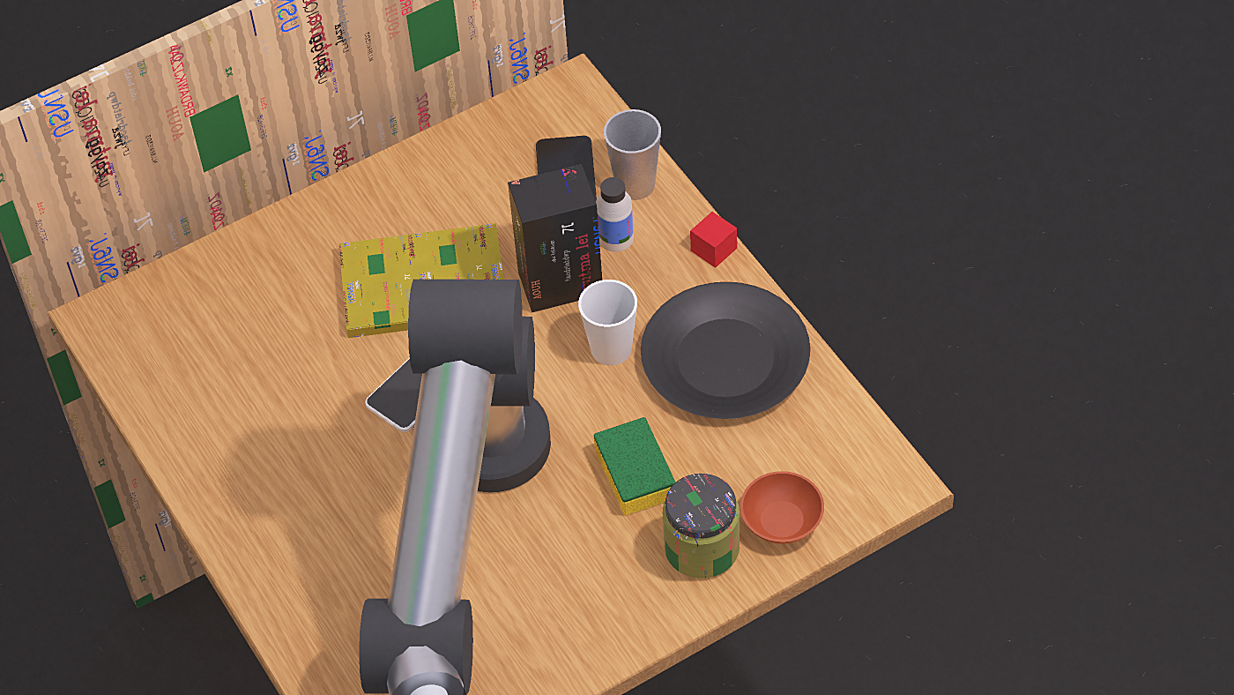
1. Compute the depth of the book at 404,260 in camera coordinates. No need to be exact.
11 feet
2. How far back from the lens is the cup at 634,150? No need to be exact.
11 feet
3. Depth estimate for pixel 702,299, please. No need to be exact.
11 feet
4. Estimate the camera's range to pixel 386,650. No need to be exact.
9 feet
